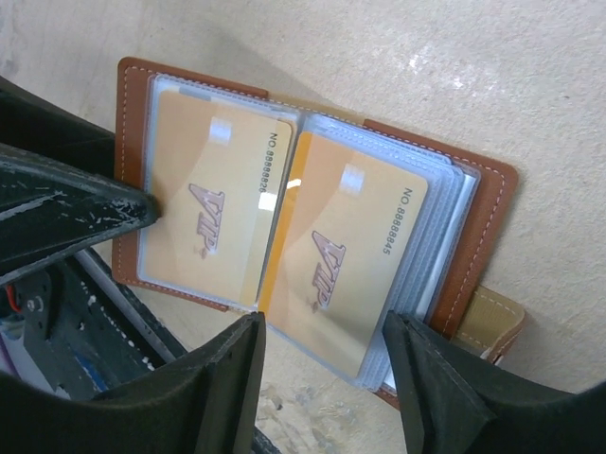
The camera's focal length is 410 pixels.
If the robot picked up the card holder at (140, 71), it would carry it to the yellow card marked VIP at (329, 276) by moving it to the right in the frame.
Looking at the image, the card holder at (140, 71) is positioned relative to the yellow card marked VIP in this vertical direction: up.
